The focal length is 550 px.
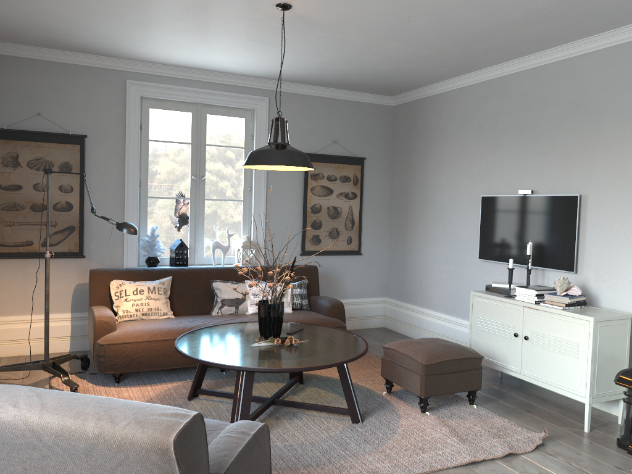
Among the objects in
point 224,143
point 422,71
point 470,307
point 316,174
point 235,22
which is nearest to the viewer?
point 235,22

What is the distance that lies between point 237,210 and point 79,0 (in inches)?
104

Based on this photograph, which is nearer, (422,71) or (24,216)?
(24,216)

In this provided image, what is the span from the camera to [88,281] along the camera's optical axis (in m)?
5.16

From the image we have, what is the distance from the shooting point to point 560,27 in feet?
12.7

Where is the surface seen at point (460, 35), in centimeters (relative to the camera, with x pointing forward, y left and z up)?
(413, -109, 149)

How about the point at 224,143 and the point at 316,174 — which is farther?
the point at 316,174

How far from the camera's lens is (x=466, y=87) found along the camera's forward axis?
538cm

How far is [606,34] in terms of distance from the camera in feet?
13.0

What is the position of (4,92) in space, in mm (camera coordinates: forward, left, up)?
(4775, 2722, 1232)

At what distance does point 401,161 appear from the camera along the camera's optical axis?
6368 mm

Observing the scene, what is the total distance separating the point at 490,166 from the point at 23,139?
421 centimetres

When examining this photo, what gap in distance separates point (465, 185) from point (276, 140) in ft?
7.86

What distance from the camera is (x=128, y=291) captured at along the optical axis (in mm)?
4558

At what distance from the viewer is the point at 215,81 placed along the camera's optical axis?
5566 mm

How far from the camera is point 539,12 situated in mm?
3600

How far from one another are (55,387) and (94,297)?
2.79 ft

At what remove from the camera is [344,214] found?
6.27 meters

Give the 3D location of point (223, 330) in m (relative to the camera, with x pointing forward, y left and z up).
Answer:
(4.01, 0.68, -0.71)

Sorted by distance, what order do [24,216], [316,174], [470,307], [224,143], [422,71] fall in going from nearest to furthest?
[470,307] → [24,216] → [422,71] → [224,143] → [316,174]

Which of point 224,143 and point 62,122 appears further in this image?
point 224,143

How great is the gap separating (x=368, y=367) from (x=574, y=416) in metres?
1.68

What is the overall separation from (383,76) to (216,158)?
1890 mm
